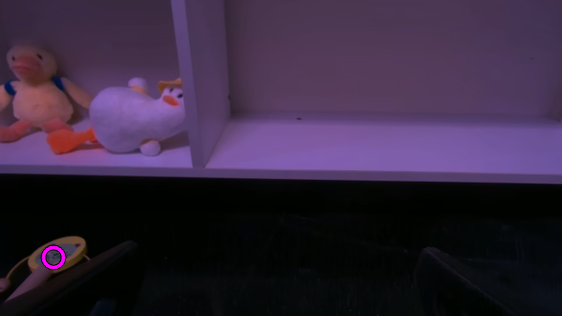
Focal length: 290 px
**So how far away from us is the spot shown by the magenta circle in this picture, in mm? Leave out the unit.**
293

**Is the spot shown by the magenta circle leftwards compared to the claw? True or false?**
true

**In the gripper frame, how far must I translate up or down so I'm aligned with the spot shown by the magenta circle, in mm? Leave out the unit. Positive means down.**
+153

